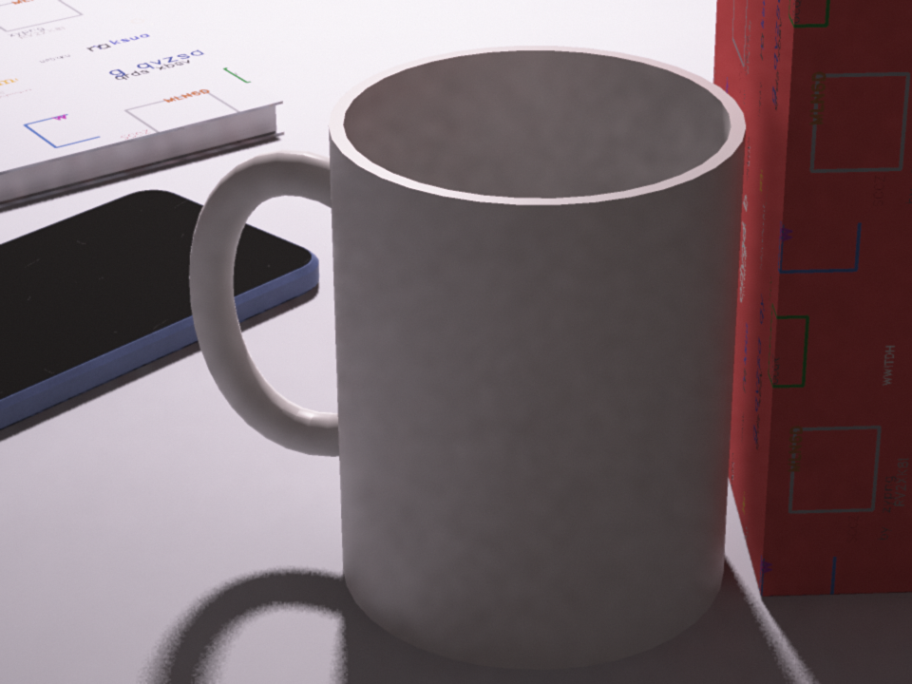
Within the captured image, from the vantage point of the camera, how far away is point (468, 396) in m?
0.500

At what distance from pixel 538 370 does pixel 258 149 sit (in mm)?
300

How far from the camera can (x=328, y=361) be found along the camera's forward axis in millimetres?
652

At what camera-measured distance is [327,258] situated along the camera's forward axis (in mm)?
707

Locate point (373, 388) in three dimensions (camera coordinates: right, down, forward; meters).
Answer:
(-0.017, 0.009, 0.516)

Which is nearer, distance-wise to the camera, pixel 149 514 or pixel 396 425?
pixel 396 425

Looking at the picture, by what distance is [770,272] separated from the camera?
1.724 ft

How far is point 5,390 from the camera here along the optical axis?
62.2 cm

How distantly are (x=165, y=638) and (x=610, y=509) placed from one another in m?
0.102

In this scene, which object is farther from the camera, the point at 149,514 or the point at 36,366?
the point at 36,366

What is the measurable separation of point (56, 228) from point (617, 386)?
0.841ft

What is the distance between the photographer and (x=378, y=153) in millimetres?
543

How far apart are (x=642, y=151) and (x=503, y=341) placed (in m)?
0.081

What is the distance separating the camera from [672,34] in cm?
86.5

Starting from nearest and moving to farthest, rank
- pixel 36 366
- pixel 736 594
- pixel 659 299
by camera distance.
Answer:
pixel 659 299
pixel 736 594
pixel 36 366

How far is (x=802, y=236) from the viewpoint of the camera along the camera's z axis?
51.1 cm

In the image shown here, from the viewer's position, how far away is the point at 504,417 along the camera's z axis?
500 millimetres

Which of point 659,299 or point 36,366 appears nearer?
point 659,299

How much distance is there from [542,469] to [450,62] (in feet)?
0.325

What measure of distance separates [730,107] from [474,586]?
113 millimetres

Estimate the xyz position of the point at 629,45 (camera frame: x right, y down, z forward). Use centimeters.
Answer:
(5.9, -10.2, 85.6)

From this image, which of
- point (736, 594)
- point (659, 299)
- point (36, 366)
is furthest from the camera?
point (36, 366)

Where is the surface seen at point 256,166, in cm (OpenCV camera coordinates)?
(-4.3, -3.8, 53.7)
